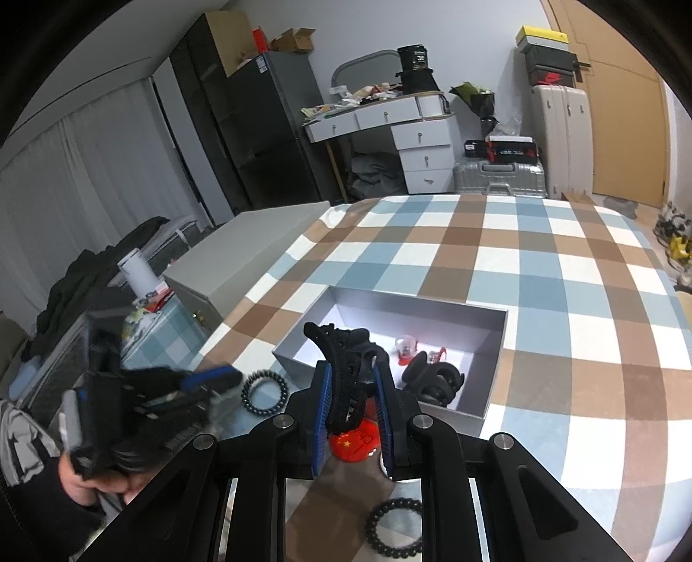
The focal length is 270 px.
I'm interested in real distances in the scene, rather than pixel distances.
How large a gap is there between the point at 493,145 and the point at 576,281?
1.025m

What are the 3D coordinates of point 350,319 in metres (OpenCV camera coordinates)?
(-0.003, 0.021, 0.298)

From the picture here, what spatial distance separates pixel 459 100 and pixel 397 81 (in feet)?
1.458

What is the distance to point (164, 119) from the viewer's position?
1868 millimetres

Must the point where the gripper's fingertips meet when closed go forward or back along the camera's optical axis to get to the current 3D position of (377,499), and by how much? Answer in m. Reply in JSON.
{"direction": "forward", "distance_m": 0.030}

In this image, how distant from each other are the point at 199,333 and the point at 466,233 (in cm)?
88.4

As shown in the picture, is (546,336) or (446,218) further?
(446,218)

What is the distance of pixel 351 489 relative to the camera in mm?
172

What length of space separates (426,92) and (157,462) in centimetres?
165.9

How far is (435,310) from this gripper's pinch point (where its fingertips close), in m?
0.121

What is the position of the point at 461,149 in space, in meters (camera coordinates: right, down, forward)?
(0.657, -0.925, 1.346)

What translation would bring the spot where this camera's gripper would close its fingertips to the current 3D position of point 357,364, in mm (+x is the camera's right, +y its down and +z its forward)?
(1, -4, 5)

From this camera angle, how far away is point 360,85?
4.884 ft

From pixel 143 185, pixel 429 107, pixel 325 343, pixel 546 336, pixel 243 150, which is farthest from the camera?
pixel 143 185

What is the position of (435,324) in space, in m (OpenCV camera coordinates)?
(0.074, 0.021, 0.236)

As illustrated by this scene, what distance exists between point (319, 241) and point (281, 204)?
1.860 meters

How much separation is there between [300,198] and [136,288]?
142.9 centimetres

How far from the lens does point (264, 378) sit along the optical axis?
28.9 cm

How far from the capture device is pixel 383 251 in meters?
0.429

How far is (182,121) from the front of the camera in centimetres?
190.2

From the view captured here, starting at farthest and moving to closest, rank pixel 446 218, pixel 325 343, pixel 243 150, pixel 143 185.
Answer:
pixel 143 185 > pixel 243 150 > pixel 446 218 > pixel 325 343

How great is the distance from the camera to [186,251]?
144.5 cm

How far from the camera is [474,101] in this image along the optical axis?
112.3 centimetres

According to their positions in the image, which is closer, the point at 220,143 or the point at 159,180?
the point at 220,143

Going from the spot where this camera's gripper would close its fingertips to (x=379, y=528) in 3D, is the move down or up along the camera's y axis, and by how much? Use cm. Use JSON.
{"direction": "down", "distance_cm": 12.9}

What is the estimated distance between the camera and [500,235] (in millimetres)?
372
